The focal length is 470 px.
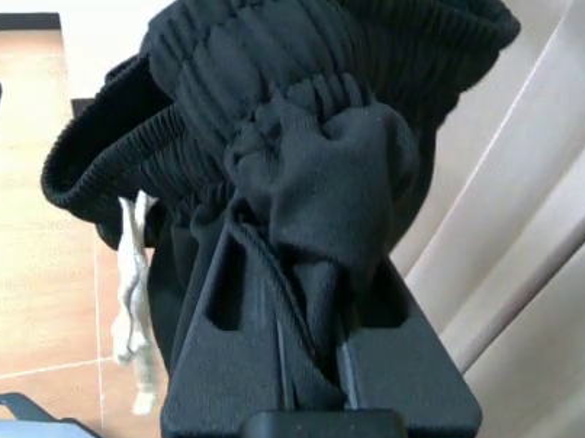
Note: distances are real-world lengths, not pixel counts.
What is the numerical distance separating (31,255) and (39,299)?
0.486 ft

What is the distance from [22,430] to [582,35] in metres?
1.06

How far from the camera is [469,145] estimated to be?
3.001 ft

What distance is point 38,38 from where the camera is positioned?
195.5 centimetres

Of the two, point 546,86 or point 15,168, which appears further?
point 15,168

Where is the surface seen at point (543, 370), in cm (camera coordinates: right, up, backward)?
(44.8, -27.2, -87.5)

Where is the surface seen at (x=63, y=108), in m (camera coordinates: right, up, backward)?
(-0.866, 0.420, -1.673)

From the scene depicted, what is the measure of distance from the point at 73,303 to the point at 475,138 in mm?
1016

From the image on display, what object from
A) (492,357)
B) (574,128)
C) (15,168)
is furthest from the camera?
(15,168)

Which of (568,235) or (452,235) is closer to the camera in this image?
(568,235)

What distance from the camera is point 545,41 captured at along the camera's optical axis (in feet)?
2.40

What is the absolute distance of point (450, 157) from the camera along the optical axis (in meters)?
0.96

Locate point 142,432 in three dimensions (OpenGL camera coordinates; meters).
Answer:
(-0.327, -0.467, -1.002)

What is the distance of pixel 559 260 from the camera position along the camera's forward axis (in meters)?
0.78

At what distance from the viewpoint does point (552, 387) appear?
88.1 cm

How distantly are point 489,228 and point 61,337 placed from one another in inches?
39.00

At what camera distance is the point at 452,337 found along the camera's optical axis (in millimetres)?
1091

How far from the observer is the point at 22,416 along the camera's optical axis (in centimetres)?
77.8

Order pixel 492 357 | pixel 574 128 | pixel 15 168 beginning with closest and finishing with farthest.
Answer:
pixel 574 128
pixel 492 357
pixel 15 168

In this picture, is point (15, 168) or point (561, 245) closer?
point (561, 245)

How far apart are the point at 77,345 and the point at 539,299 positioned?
3.243 ft

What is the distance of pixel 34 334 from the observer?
3.557 feet

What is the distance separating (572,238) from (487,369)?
383 mm
